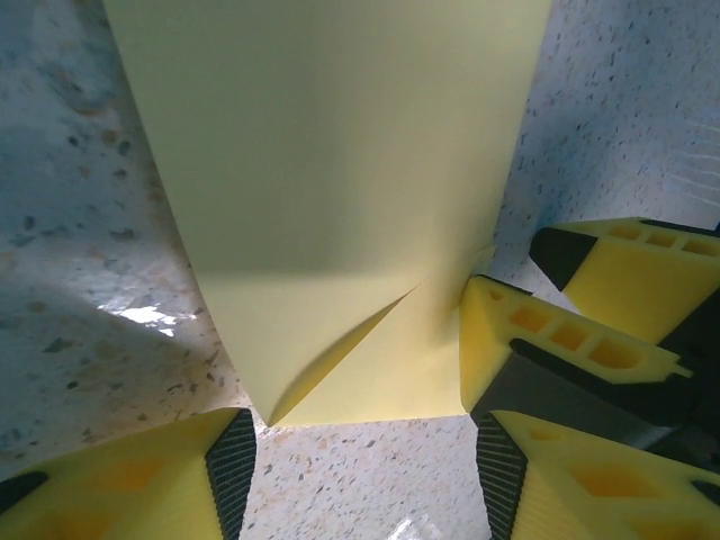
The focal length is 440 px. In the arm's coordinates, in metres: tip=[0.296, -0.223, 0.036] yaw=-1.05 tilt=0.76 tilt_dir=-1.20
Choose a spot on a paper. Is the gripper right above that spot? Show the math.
Paper: at (333, 137)
Going straight down, the gripper lands at: (295, 365)
Gap right in the image ~ 0.015 m
Gap up in the image ~ 0.054 m
Image right, in the arm's axes = (cos(yaw), sin(yaw)) = (cos(-1.05), sin(-1.05)) = (0.498, -0.867)
Image up, in the arm's axes = (-sin(yaw), cos(yaw)) = (0.867, 0.498)
Move = gap right * image right + gap up * image up = 0.015 * (0.498, -0.867) + 0.054 * (0.867, 0.498) = (0.054, 0.014) m
New position = tip + move = (0.296, -0.223) + (0.054, 0.014) = (0.350, -0.209) m
Length of the move = sqrt(0.054**2 + 0.014**2) = 0.056 m
Lined up (within 0.02 m)? 0.056 >= 0.02, so no
